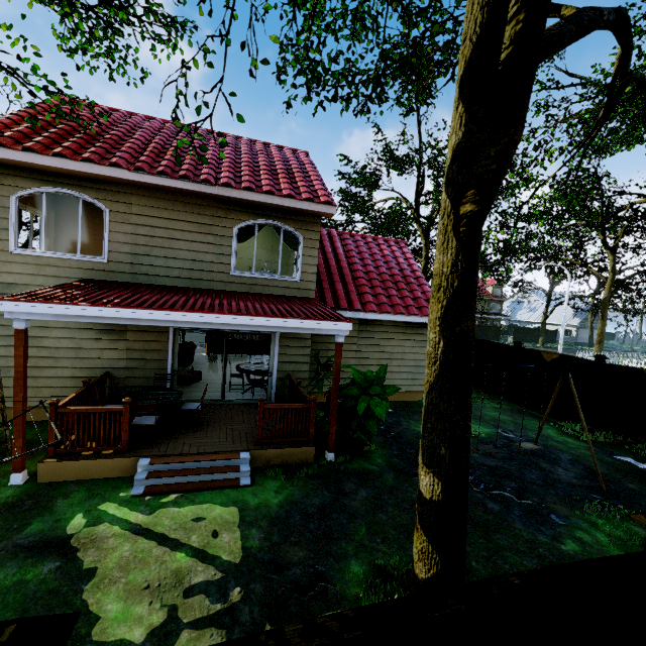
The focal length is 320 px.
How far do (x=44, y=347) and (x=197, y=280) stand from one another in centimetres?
396

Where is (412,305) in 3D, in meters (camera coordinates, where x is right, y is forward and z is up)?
(3.28, 11.84, 0.65)

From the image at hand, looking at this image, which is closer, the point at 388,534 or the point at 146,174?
the point at 388,534

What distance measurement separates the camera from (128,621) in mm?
3430

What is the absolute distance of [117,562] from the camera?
4137 mm

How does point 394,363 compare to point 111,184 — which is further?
point 394,363

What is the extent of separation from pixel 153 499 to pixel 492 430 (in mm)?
9175

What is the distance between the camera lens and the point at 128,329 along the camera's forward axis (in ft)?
27.8

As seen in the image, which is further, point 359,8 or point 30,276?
point 359,8

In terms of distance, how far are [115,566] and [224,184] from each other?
8.11 meters

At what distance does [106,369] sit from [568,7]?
34.9 feet

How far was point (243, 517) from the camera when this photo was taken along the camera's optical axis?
204 inches

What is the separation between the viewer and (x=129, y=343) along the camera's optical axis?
851cm

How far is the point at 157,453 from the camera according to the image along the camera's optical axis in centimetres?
620

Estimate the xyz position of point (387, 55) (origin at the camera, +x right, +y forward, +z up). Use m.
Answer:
(1.00, 5.02, 4.17)

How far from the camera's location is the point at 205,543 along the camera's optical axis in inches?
180

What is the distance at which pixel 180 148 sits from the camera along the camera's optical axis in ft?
31.2

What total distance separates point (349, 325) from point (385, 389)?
1590 millimetres

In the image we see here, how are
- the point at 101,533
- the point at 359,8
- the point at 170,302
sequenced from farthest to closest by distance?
the point at 359,8 > the point at 170,302 > the point at 101,533

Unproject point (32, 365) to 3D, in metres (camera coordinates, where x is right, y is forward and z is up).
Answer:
(-7.12, 7.92, -1.05)

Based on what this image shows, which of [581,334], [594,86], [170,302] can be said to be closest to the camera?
[170,302]

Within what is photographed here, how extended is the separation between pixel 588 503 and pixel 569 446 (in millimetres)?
3175

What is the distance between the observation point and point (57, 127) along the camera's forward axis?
27.3 feet
